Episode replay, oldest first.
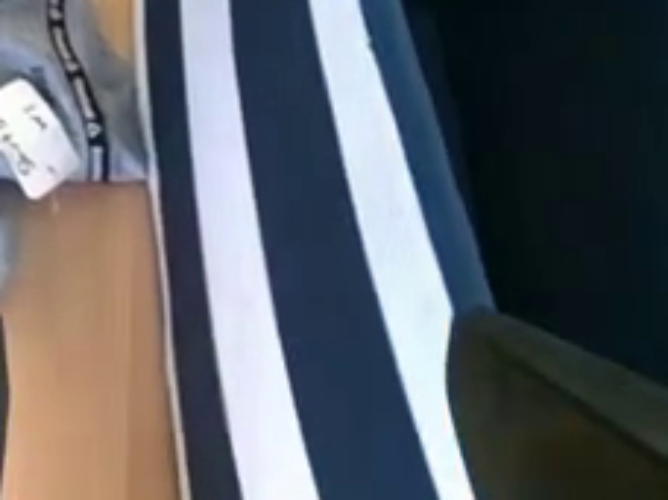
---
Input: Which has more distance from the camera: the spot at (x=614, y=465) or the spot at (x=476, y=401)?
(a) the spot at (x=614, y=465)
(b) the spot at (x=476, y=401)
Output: b
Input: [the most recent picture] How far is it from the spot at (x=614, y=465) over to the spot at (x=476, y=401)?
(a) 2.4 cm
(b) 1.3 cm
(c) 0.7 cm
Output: a
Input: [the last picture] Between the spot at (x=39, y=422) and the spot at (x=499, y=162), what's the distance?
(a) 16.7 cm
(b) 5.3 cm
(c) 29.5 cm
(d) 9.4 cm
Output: c
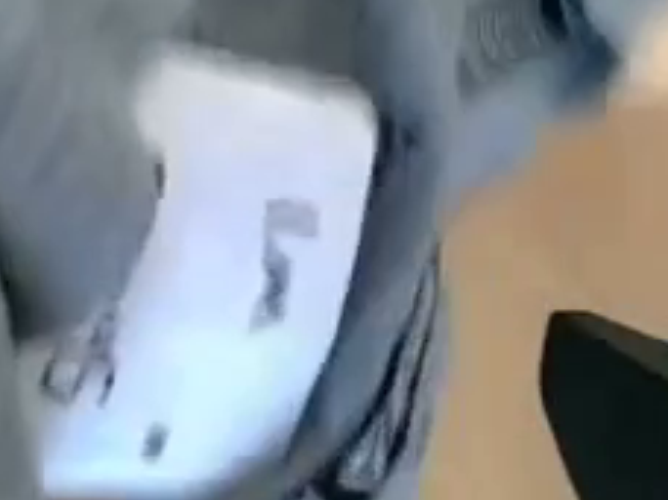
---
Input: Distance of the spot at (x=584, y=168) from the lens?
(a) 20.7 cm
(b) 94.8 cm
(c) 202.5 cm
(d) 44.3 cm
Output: a
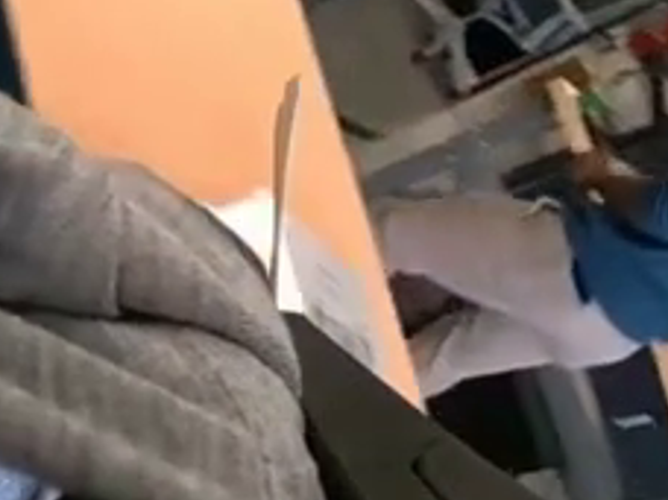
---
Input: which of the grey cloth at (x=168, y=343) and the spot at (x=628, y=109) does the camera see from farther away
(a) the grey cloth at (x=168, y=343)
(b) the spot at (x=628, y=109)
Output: b
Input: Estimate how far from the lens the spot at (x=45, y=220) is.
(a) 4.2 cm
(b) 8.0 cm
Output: b
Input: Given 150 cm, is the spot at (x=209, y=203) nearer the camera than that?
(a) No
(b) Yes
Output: b
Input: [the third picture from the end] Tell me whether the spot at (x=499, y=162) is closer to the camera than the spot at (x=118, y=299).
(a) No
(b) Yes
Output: a
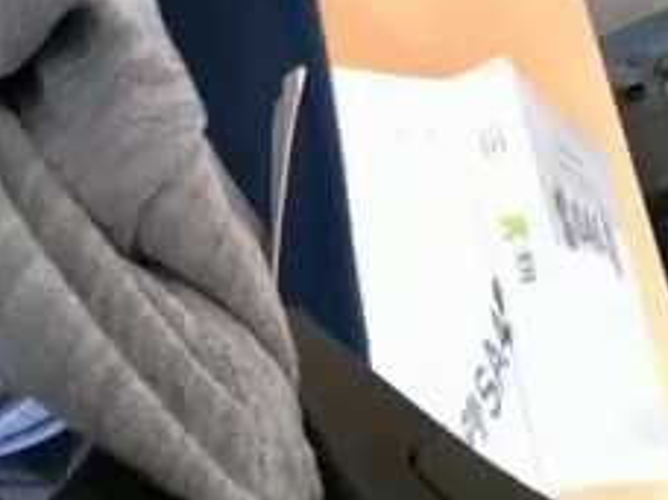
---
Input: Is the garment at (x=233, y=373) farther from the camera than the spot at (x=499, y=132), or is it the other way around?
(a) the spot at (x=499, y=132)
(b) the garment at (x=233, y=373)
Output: a
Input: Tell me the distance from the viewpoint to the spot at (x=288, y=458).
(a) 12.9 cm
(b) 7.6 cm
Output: b
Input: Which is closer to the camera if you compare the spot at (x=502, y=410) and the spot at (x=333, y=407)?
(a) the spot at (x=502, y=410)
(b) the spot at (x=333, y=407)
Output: b
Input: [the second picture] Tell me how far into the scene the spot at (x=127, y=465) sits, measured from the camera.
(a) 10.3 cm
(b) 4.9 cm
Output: a
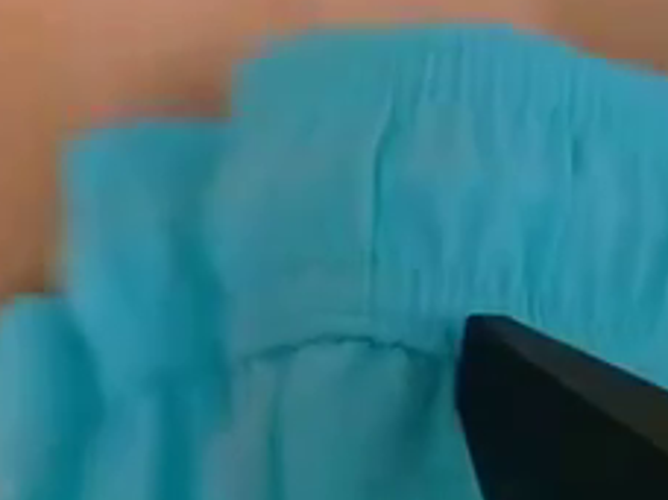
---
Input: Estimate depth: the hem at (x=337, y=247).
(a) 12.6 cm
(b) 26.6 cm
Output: a
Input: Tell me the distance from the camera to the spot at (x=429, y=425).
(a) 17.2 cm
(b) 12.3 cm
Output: b
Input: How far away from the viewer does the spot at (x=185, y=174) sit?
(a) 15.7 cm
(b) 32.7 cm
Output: a
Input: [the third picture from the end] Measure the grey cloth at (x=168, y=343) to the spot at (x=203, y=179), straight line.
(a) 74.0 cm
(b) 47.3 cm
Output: a
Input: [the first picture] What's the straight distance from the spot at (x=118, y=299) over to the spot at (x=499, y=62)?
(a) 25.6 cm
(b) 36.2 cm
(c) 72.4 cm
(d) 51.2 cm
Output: a
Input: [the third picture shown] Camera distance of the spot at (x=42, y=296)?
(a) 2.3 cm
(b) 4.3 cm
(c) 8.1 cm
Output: c
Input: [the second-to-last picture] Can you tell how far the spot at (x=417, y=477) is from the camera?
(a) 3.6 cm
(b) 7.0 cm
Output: b
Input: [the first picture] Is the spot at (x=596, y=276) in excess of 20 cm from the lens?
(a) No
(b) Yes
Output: b
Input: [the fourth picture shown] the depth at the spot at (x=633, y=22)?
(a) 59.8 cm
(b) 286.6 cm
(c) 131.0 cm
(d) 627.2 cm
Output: b
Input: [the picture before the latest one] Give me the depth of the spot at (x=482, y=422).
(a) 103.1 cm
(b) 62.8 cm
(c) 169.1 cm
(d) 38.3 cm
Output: b
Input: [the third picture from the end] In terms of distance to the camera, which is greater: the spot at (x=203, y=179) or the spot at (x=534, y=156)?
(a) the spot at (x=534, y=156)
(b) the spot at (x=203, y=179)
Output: a
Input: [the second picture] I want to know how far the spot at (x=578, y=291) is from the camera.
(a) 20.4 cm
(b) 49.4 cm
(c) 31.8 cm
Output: a
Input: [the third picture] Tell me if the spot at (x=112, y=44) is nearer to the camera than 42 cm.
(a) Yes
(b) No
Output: b
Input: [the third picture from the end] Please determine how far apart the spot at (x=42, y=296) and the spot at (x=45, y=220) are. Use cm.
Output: 0.7 cm.
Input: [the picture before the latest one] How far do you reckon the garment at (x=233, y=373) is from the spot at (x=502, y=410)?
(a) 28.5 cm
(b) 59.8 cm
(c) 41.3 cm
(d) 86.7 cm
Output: b
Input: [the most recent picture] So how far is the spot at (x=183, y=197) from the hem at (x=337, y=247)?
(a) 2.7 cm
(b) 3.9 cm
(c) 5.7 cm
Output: b
